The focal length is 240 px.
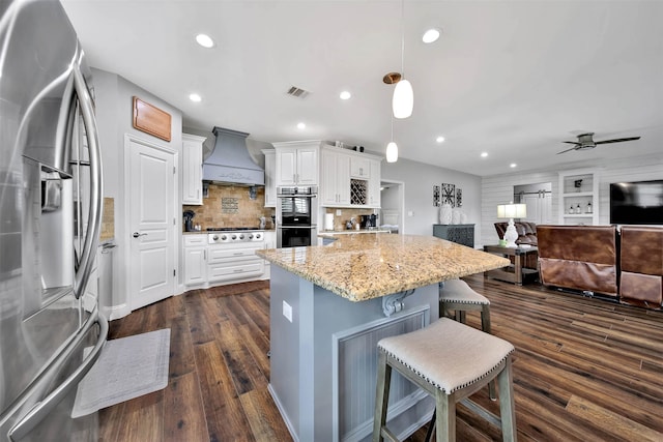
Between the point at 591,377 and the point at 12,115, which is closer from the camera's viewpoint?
the point at 12,115

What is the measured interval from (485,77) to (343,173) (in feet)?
8.33

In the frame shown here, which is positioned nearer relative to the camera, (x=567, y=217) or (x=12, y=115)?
(x=12, y=115)

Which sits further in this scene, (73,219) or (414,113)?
(414,113)

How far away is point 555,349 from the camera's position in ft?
6.57

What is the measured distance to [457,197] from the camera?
7316mm

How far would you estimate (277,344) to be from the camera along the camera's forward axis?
4.61 feet

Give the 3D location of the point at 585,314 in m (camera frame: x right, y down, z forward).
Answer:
(2.80, 1.03, 2.70)

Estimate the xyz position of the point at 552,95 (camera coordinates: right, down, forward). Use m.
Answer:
(2.70, -1.53, 2.98)

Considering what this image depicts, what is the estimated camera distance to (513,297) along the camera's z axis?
3234 mm

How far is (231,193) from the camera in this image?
4.33 meters

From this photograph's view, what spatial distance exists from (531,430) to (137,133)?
418 centimetres

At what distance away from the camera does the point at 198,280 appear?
3553 millimetres

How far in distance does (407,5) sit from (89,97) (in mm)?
1960

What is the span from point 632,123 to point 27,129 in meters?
6.42

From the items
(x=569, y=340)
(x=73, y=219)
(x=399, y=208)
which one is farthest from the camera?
(x=399, y=208)

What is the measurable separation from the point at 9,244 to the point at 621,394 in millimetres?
2829

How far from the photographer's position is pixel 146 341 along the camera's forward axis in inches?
84.0

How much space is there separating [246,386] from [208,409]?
0.79 ft

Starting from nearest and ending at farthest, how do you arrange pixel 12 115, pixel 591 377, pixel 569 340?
pixel 12 115 < pixel 591 377 < pixel 569 340

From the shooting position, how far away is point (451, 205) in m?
7.05

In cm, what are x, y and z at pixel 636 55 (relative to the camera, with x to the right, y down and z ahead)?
(278, -151, 223)

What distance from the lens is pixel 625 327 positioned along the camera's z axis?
93.4 inches
